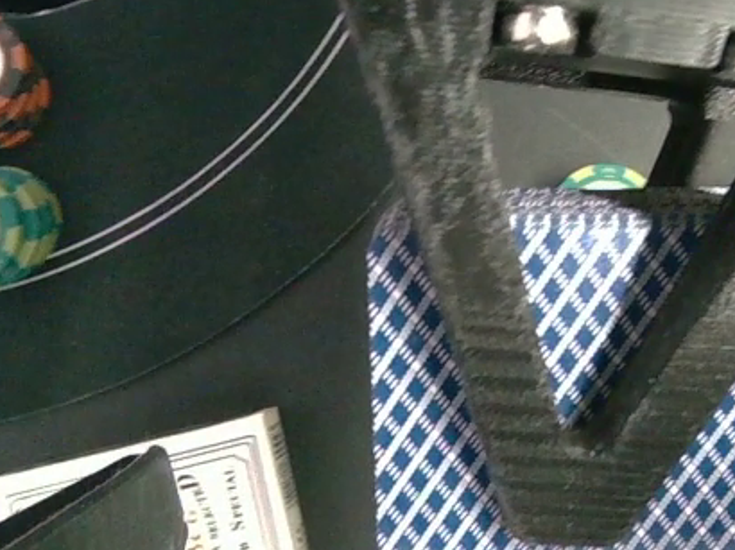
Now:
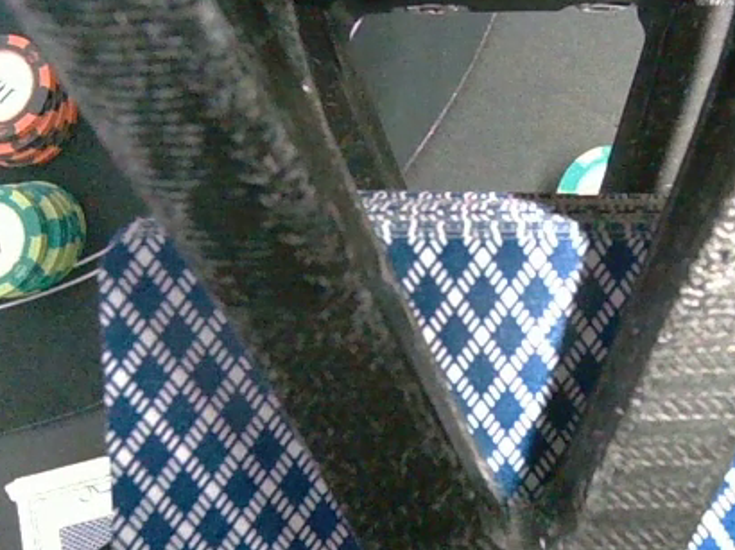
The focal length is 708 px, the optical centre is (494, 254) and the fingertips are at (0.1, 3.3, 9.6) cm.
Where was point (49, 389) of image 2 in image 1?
[19, 384]
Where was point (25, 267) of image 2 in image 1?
[1, 260]
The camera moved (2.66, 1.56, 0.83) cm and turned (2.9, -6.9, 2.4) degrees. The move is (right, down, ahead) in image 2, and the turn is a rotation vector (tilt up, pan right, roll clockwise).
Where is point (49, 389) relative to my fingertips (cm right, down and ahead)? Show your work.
Same point in image 1: (19, 384)
Lens distortion: small
Without the rotation = (19, 384) rotated by (-2.9, 6.9, -2.4) degrees = (136, 428)
Disparity in x = 136 − 49 = 87 px
Pixels from centre = 136 − 494 = -358 px
Depth = (focal length × move right − pixels from centre × move ahead) ÷ disparity = (708 × 2.66 − (-358) × 0.83) ÷ 87 = (1883.28 − (-297.14)) ÷ 87 = 2180.42 ÷ 87 = 25.1 cm
Right of the camera ≈ -16.0 cm
Down from the camera ≈ 4.9 cm
From the fingertips = (right, down, depth) − fingertips = (-16.0, 4.9, 25.1) − (0.1, 3.3, 9.6) = (-16.1, 1.6, 15.5) cm
If I closed now, would that point be between the fingertips? no
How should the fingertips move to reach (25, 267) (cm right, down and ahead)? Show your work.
Same point in image 1: (1, 260)
Lens distortion: small
Without the rotation = (1, 260) rotated by (-2.9, 6.9, -2.4) degrees = (119, 312)
Disparity in x = 119 − 25 = 94 px
Pixels from centre = 119 − 494 = -375 px
Depth = (focal length × move right − pixels from centre × move ahead) ÷ disparity = (708 × 2.66 − (-375) × 0.83) ÷ 94 = (1883.28 − (-311.25)) ÷ 94 = 2194.53 ÷ 94 = 23.3 cm
Right of the camera ≈ -15.7 cm
Down from the camera ≈ 0.5 cm
From the fingertips = (right, down, depth) − fingertips = (-15.7, 0.5, 23.3) − (0.1, 3.3, 9.6) = (-15.8, -2.8, 13.7) cm
If I closed now, would that point be between the fingertips? no
